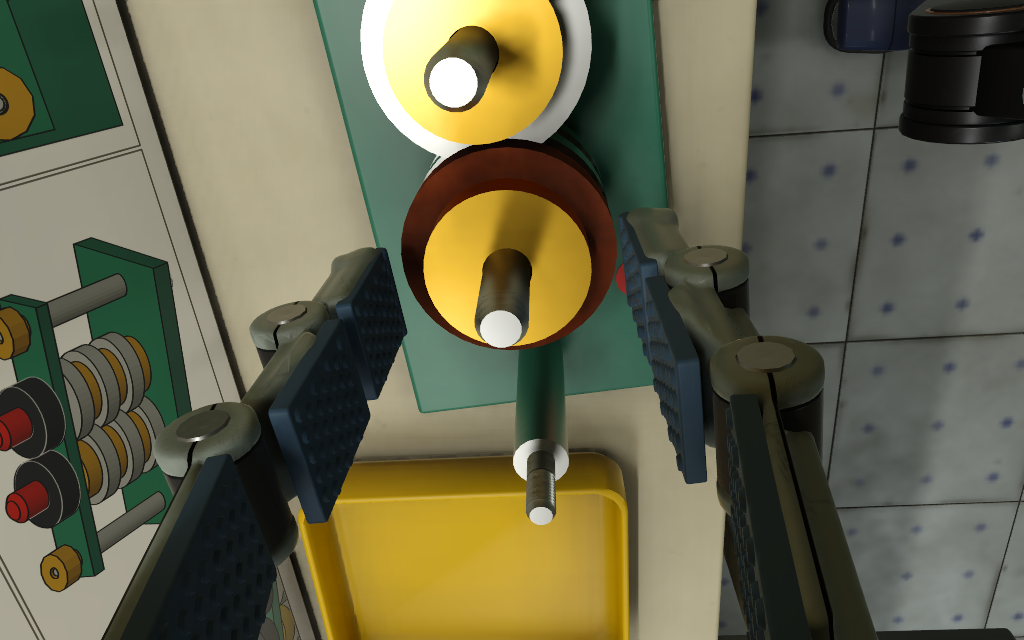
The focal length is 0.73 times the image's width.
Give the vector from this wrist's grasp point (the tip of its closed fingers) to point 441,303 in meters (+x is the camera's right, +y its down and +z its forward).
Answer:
(-0.017, -0.002, 0.027)

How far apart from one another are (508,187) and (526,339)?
0.135ft

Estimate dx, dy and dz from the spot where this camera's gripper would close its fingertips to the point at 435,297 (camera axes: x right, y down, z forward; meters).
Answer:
(-0.018, -0.004, 0.027)

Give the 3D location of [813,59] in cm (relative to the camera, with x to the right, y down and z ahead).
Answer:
(39.8, -34.4, 99.4)

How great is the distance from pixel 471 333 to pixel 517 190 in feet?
0.14

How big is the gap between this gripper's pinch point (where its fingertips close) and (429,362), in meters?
0.11

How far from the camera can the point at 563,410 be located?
233 mm

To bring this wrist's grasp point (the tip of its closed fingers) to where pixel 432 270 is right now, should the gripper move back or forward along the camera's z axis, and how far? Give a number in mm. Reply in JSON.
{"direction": "forward", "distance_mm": 23}

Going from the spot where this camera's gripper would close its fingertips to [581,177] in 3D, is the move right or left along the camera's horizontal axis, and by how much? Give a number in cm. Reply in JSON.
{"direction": "right", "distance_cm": 1.9}

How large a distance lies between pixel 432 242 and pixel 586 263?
3.9 cm

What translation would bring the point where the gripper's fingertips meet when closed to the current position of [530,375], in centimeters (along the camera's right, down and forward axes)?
(0.8, 2.0, 7.6)

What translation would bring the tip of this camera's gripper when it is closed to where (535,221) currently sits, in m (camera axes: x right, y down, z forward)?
(0.007, -0.022, 0.016)

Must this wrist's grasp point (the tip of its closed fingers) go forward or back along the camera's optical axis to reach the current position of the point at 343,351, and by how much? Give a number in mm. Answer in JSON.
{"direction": "back", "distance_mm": 21}

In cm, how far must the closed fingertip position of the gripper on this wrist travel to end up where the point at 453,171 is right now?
4.4

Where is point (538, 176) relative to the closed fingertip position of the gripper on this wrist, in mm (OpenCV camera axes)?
(8, -35, 22)

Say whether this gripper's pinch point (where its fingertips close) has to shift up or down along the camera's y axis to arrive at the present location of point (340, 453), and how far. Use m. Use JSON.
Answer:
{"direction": "down", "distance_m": 0.027}

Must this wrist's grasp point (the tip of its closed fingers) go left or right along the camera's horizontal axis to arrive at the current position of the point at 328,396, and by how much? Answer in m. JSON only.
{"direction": "left", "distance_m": 0.032}

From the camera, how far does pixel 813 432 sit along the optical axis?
0.354 feet

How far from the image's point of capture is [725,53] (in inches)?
9.53

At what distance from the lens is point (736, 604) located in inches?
56.05
